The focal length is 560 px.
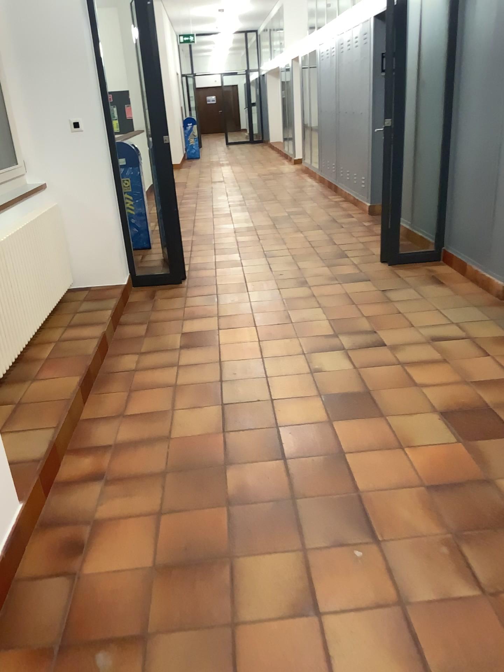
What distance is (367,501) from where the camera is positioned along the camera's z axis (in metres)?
2.03

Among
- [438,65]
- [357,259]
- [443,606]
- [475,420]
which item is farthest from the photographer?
[357,259]

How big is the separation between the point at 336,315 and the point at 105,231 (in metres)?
1.87

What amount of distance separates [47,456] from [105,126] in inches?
106

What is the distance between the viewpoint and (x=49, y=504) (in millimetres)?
2137

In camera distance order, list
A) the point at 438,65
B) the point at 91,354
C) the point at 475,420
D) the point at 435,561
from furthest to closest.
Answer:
the point at 438,65 → the point at 91,354 → the point at 475,420 → the point at 435,561

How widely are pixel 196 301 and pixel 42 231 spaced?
1202 millimetres

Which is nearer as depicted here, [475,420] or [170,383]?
[475,420]

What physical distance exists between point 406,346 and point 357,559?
1.66 m

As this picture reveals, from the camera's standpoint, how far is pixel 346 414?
2592 millimetres

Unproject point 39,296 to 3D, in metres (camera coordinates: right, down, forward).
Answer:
(-1.27, -0.19, 3.37)

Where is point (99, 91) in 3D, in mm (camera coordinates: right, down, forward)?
(-1058, -1657, 3922)

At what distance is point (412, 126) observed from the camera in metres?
4.67

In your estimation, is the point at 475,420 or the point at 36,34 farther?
the point at 36,34

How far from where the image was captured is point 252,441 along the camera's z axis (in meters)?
2.45

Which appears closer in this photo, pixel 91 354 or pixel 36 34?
pixel 91 354

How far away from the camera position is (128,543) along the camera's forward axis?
192cm

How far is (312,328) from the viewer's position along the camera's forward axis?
357 cm

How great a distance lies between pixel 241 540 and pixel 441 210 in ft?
11.9

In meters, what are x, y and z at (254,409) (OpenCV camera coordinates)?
(0.02, 0.39, 2.70)

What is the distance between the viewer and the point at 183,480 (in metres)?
2.23

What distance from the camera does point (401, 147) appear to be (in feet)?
14.9

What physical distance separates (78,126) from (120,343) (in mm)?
1634
